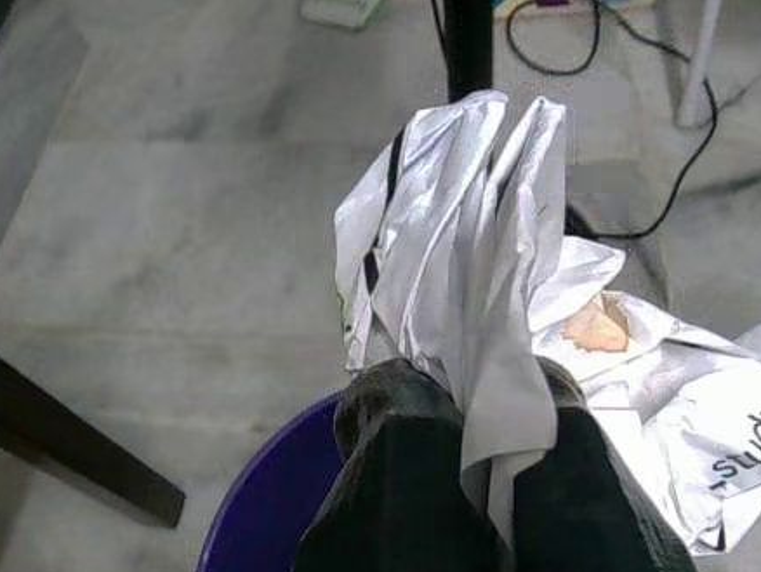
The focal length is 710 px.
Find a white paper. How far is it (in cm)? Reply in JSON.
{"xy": [463, 280], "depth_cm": 9.8}
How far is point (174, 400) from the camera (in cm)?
77.4
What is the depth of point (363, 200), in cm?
12.6
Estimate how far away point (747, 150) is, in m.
0.840
